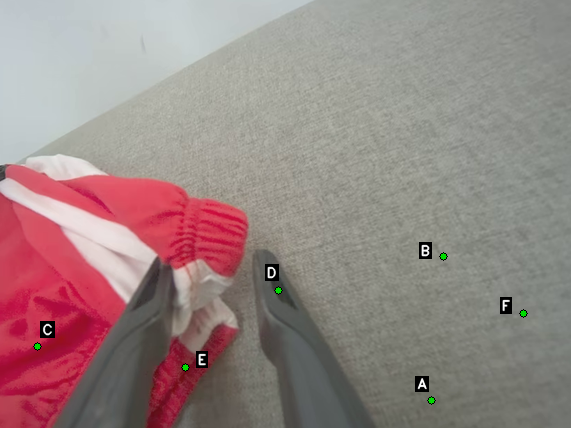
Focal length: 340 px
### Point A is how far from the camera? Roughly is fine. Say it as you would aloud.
Nine centimetres

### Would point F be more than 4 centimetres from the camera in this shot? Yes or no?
Yes

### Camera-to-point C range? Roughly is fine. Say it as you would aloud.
Twelve centimetres

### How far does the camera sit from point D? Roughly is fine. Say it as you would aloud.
Ten centimetres

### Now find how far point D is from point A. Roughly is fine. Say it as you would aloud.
Five centimetres

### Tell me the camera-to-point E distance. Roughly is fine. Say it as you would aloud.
Ten centimetres

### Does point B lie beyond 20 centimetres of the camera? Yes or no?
No

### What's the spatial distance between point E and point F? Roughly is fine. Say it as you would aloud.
Ten centimetres

